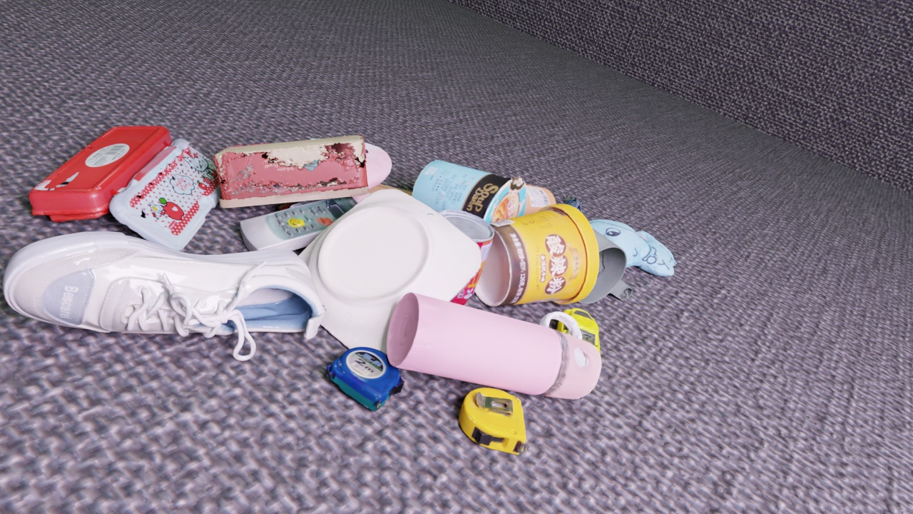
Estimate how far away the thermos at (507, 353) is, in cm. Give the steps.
Opposite edges: (388, 327), (601, 370)
True span across the line of sight ≈ 19.9 cm
Span in the image = √((601 - 388)² + (370 - 327)²) = 217 px
Focal length ≈ 650 px
Depth = focal length × true span / span in the image = 650 × 19.9 / 217 = 59.6 cm
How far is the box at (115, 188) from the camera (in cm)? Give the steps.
Opposite edges: (55, 170), (214, 207)
True span across the line of sight ≈ 17.7 cm
Span in the image = √((214 - 55)² + (207 - 170)²) = 163 px
Depth = focal length × true span / span in the image = 650 × 17.7 / 163 = 70.6 cm
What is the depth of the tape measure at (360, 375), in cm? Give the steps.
Opposite edges: (342, 354), (383, 404)
True span across the line of sight ≈ 5.5 cm
Span in the image = √((383 - 342)² + (404 - 354)²) = 65 px
Depth = focal length × true span / span in the image = 650 × 5.5 / 65 = 55.0 cm
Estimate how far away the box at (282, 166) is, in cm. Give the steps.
Opposite edges: (218, 178), (365, 164)
True span across the line of sight ≈ 17.1 cm
Span in the image = √((365 - 218)² + (178 - 164)²) = 148 px
Depth = focal length × true span / span in the image = 650 × 17.1 / 148 = 75.1 cm
